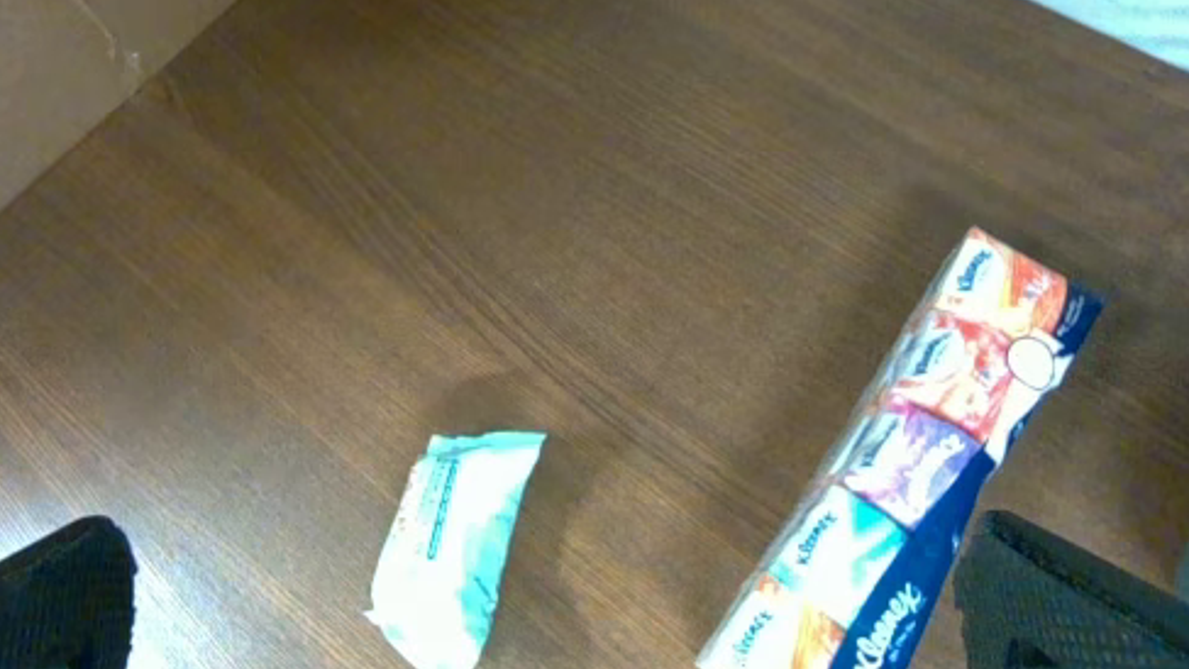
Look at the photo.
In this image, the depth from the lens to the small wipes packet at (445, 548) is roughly 387 mm.
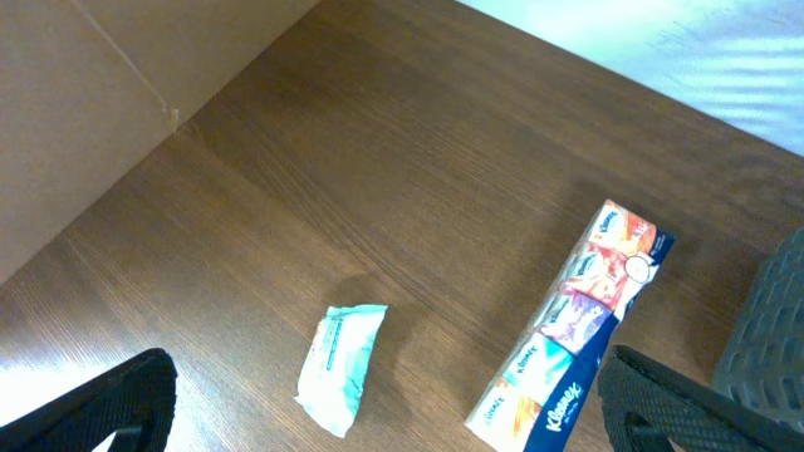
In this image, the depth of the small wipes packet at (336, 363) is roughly 387 mm.
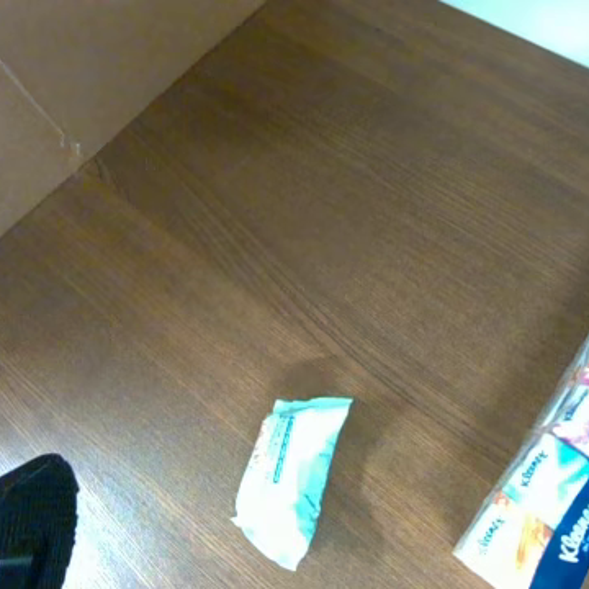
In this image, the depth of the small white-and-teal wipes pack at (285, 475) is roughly 388 mm.
